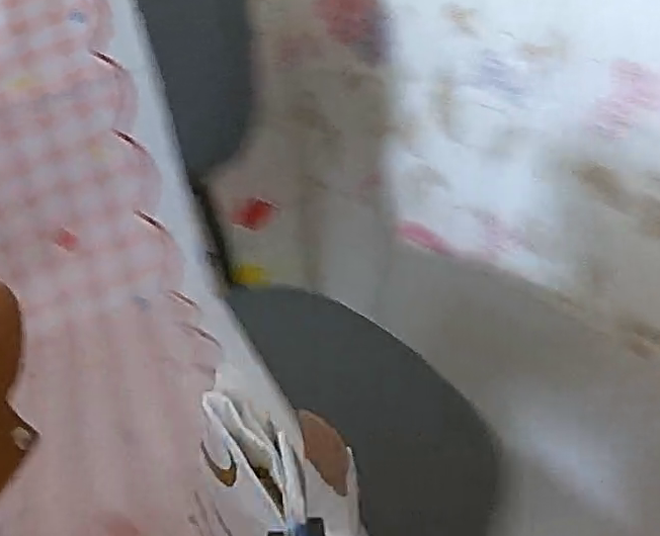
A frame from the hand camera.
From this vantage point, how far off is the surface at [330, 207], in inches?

32.8

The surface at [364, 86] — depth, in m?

0.699

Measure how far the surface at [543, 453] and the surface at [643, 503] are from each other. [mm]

130

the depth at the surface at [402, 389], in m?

0.341

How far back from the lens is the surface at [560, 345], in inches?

21.8

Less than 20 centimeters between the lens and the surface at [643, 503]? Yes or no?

No.

